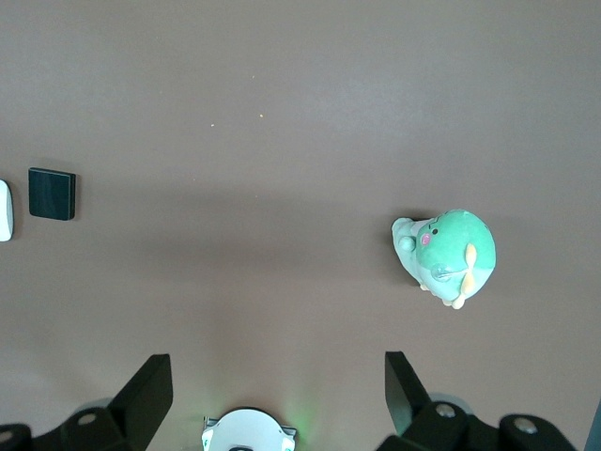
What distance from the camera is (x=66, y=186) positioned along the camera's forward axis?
24.24 inches

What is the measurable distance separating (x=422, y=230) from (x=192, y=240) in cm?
39.0

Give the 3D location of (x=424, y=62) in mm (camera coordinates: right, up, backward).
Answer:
(193, 260, -571)

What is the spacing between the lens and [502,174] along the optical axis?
1.991ft

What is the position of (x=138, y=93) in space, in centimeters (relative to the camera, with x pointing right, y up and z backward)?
(-27.1, 22.0, -59.5)

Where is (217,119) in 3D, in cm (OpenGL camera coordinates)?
(-14.1, 17.8, -60.1)

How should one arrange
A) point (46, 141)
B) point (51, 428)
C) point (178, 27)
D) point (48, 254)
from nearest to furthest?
point (178, 27)
point (46, 141)
point (48, 254)
point (51, 428)

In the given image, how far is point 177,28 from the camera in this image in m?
0.570

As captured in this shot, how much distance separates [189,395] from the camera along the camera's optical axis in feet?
2.378

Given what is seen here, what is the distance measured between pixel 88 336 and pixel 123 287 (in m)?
0.132

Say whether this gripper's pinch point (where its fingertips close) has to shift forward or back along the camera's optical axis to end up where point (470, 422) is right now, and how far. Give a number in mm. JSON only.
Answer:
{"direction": "back", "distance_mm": 62}

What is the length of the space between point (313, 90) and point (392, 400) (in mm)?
534

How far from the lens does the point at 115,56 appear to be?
1.912 ft

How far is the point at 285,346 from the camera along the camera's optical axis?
2.272 ft

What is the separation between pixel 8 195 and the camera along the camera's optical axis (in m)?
0.633

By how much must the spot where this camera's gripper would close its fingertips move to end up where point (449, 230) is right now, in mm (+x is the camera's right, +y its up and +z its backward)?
(201, 55, -307)

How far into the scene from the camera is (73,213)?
64.4 cm

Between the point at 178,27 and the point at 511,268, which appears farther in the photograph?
the point at 511,268

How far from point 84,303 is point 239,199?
36.6 cm

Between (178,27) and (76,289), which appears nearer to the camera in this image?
(178,27)

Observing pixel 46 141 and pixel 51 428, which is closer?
pixel 46 141

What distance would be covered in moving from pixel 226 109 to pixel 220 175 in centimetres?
10.9

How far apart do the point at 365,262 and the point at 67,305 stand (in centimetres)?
57.0

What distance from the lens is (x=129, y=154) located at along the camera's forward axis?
618mm

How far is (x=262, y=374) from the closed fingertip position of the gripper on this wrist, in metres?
0.594

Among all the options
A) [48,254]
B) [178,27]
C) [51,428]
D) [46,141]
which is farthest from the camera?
[51,428]

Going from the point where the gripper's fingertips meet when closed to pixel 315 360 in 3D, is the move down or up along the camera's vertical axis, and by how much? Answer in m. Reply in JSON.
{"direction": "down", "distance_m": 0.197}
